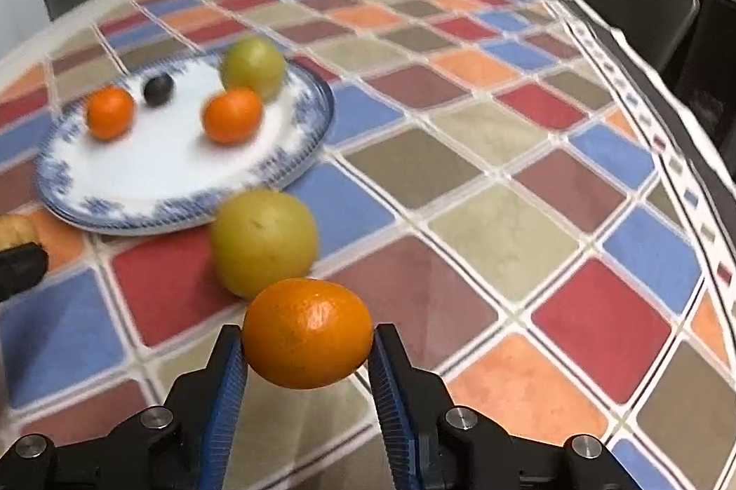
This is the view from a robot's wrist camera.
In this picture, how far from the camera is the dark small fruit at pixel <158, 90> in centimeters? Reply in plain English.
Looks like 31.3 cm.
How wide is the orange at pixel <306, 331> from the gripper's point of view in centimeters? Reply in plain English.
That'd be about 3.6 cm.
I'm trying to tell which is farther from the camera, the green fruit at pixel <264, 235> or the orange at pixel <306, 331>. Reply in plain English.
Farther: the green fruit
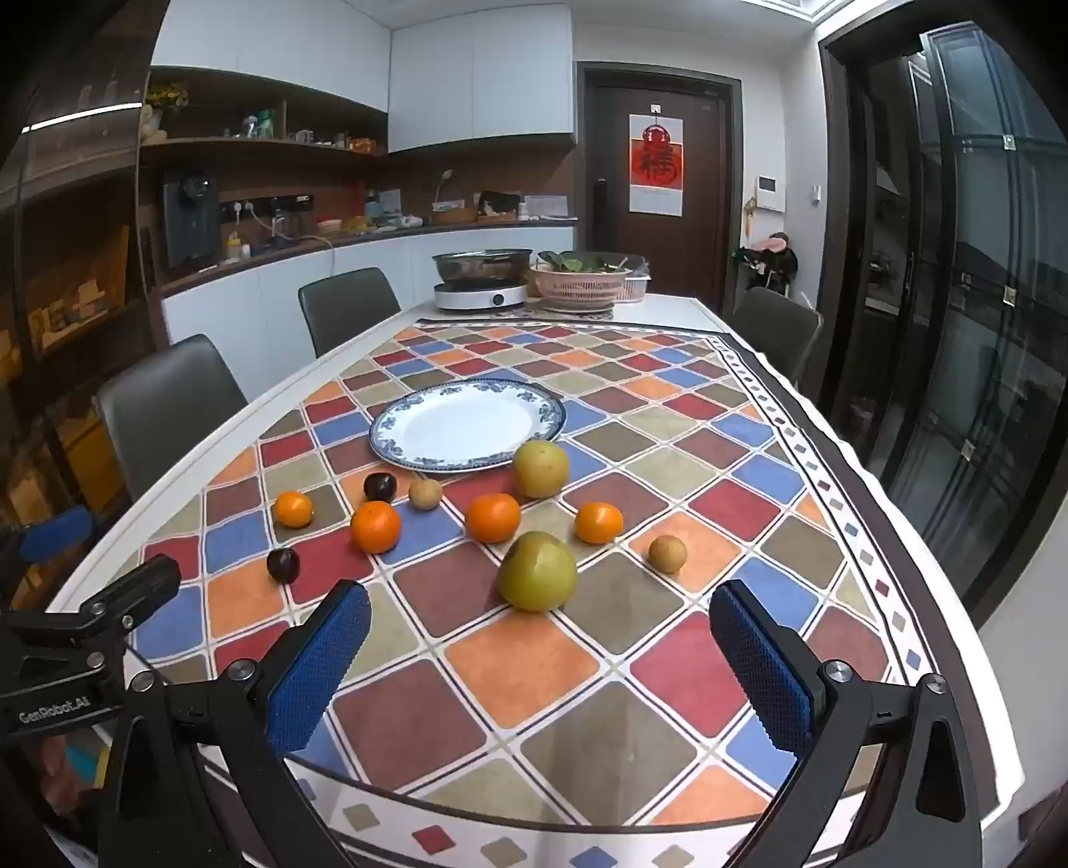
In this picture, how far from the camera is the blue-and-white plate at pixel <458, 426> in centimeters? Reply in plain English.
Looks like 45.6 cm.
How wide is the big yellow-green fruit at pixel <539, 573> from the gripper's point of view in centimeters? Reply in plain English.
That'd be about 4.5 cm.
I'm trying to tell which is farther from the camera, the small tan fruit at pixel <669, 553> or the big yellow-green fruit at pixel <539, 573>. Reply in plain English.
Farther: the small tan fruit
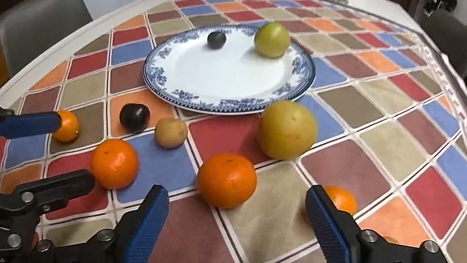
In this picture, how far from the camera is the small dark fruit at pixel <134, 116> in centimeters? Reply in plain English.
Looks like 20.1 cm.
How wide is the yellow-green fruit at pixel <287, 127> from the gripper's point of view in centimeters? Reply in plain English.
That'd be about 4.5 cm.
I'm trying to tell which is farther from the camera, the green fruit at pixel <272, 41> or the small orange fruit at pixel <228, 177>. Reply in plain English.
Farther: the green fruit
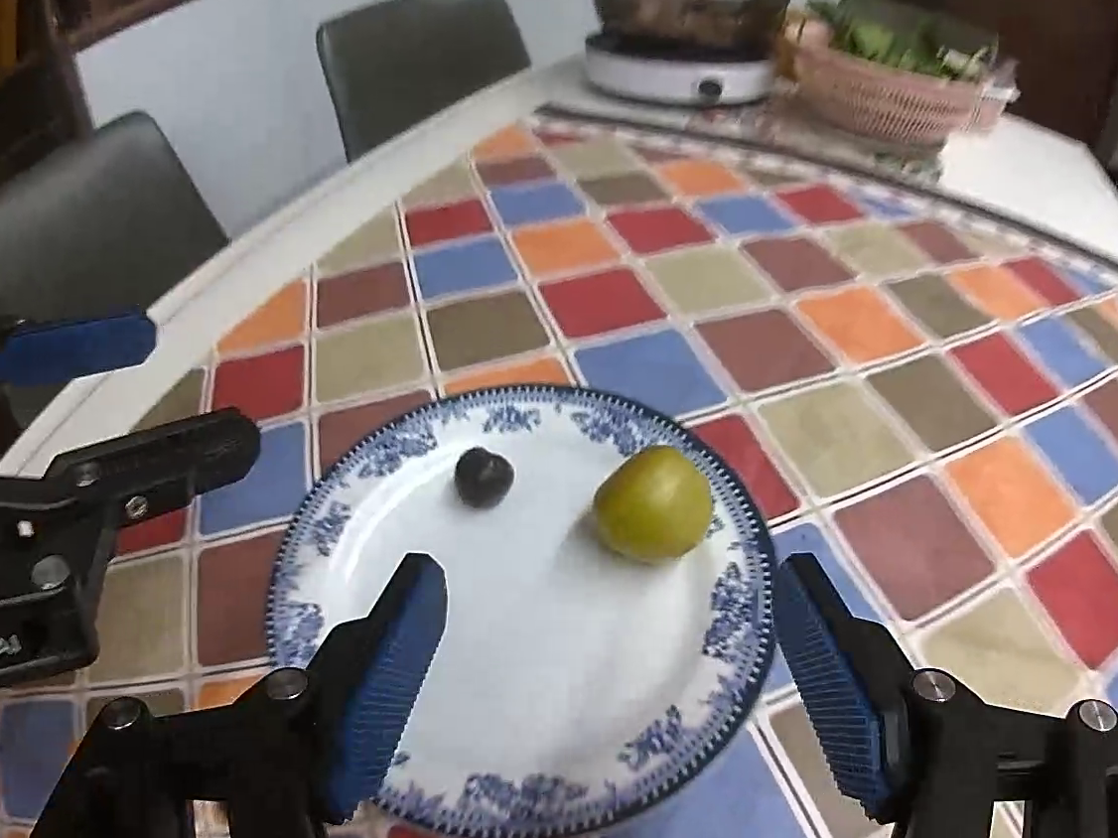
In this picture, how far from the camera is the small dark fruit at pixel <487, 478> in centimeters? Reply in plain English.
Looks like 26.7 cm.
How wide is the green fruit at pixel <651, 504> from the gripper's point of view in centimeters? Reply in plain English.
That'd be about 4.6 cm.
